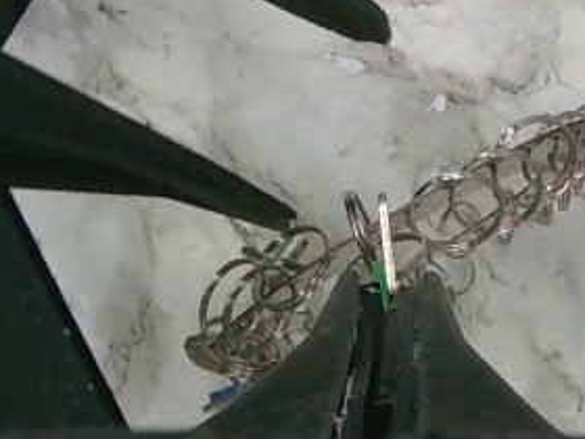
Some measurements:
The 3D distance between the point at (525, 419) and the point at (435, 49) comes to 0.27 meters.
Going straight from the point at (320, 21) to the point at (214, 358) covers 0.19 meters.
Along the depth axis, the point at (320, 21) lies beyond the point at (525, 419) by 0.09 meters.
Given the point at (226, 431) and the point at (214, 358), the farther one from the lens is the point at (214, 358).
